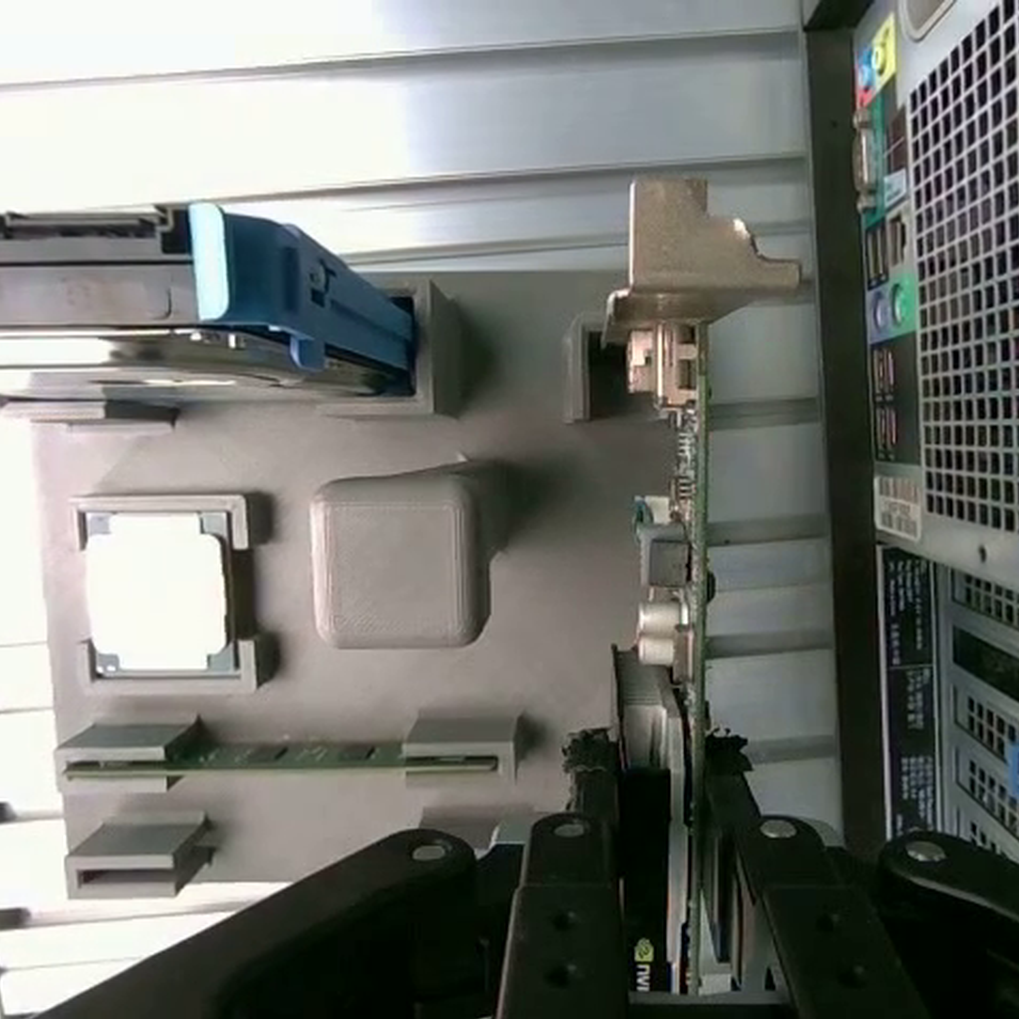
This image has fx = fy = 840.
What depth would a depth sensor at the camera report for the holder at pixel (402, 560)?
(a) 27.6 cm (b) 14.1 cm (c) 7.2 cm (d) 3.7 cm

(b)

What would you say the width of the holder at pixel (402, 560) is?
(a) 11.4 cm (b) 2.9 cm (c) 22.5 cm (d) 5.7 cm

(b)

